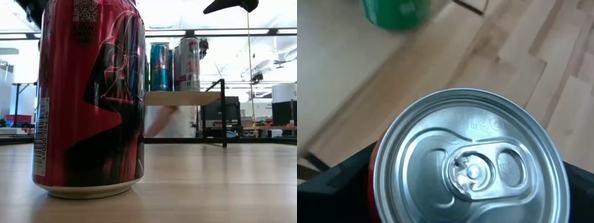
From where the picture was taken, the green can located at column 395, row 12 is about 16.2 centimetres away.
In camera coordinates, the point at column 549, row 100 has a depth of 35.8 centimetres.
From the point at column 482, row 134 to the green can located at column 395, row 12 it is 13.9 centimetres.
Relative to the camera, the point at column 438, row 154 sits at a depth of 6.5 centimetres.
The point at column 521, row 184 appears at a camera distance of 6.4 centimetres.
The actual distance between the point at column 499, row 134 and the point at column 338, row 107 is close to 13.0 centimetres.
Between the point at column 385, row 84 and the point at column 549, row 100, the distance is 28.1 centimetres.
